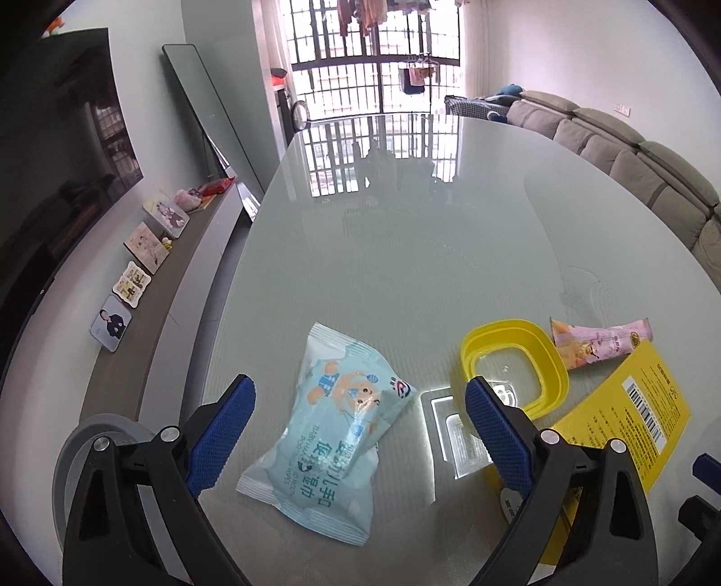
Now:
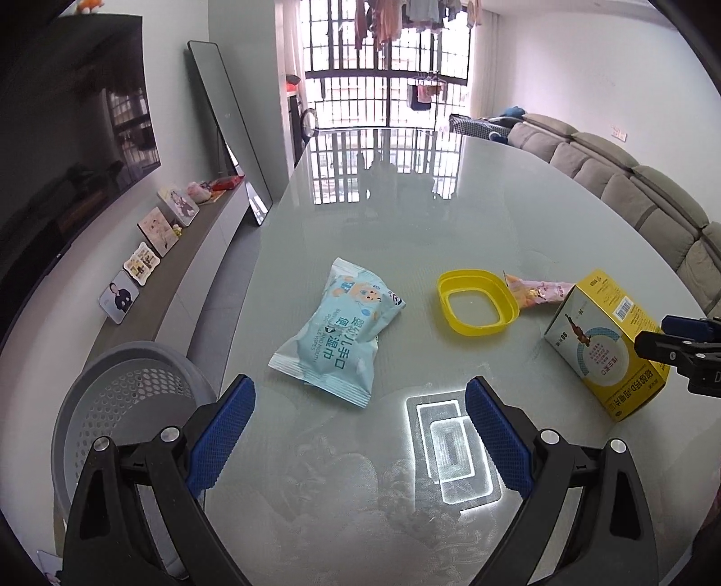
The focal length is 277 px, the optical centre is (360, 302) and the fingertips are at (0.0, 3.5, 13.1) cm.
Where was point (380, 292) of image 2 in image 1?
[377, 389]
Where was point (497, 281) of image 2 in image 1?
[537, 333]
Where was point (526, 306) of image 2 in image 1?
[574, 367]
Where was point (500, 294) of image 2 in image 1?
[543, 353]
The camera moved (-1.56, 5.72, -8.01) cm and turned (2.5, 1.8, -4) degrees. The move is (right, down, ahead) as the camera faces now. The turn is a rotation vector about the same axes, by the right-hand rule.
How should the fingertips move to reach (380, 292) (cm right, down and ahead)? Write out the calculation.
In image 1: (377, 389)
Lens distortion: small
Corrected for the turn = (377, 389) rotated by (-2.5, -1.8, 4) degrees = (362, 403)
Parallax in y = 403 - 292 = 111 px
Pixels from centre = 403 - 302 = 101 px
Depth = (focal length * move down - pixels from centre * move ahead) / parallax = (277 * 5.72 - 101 * (-8.01)) / 111 = (1584.44 - (-809.01)) / 111 = 2393.45 / 111 = 21.6 cm
Right of the camera = (x - centre x) * depth / focal length = (380 - 360) * 21.6 / 277 = 1.6 cm
Down from the camera = (y - centre y) * depth / focal length = (292 - 302) * 21.6 / 277 = -0.8 cm
From the fingertips = (right, down, depth) - fingertips = (1.6, -0.8, 21.6) - (0.0, 3.5, 13.1) = (1.6, -4.3, 8.5) cm
Between the fingers? no
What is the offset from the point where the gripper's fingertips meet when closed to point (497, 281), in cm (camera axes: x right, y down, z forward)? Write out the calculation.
In image 1: (537, 333)
Lens distortion: too large to triangulate
Depth ~ 24.2 cm
Right of the camera ~ 13.1 cm
Down from the camera ~ -2.0 cm
From the fingertips = (right, down, depth) - fingertips = (13.1, -2.0, 24.2) - (0.0, 3.5, 13.1) = (13.1, -5.5, 11.1) cm
Between the fingers? no
